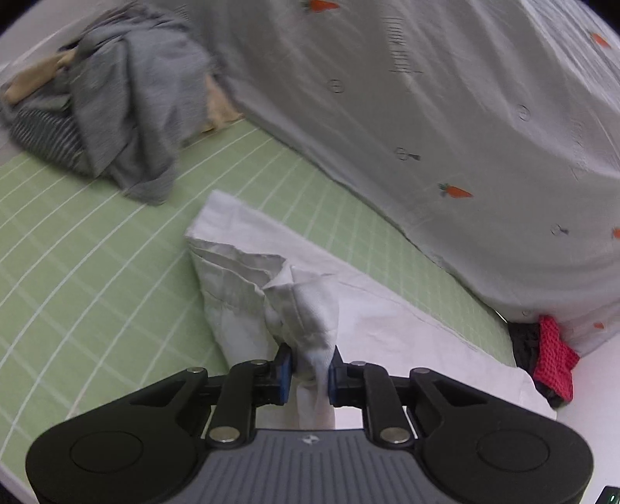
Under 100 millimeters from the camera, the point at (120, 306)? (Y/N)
N

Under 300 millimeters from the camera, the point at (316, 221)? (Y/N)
N

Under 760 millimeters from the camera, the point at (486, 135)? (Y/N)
Y

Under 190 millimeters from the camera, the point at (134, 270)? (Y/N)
N

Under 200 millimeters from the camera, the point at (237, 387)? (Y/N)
Y

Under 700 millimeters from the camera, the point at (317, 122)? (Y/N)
Y

